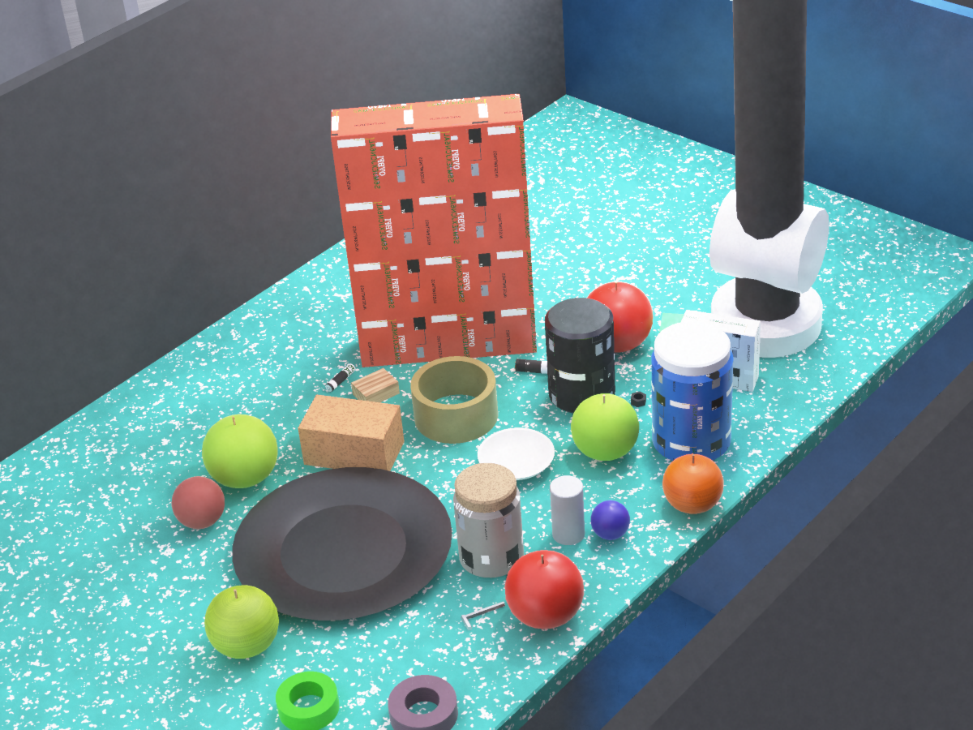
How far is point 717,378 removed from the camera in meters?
1.799

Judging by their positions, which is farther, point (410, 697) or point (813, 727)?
point (410, 697)

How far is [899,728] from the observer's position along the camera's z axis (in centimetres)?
130.6

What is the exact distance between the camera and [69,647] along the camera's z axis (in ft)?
5.634

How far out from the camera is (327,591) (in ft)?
5.739

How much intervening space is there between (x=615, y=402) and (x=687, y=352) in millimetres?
102

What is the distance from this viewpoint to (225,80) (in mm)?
1991

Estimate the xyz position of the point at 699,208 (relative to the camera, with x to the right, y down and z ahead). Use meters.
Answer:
(0.271, -0.200, 2.255)

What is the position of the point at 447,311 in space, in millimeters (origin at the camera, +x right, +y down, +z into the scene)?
(-44, -60, 1996)

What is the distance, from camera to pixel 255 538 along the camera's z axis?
180.5cm

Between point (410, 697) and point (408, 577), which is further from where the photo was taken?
point (408, 577)

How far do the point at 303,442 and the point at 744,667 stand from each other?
3.036ft

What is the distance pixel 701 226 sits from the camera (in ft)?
7.287

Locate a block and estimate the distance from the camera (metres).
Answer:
[375, 387], 1.980 metres

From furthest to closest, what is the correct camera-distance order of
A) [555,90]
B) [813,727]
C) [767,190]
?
[555,90] → [767,190] → [813,727]

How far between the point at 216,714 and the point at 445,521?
312 millimetres

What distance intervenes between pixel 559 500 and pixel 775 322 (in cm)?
39.9

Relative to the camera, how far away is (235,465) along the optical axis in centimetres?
183.9
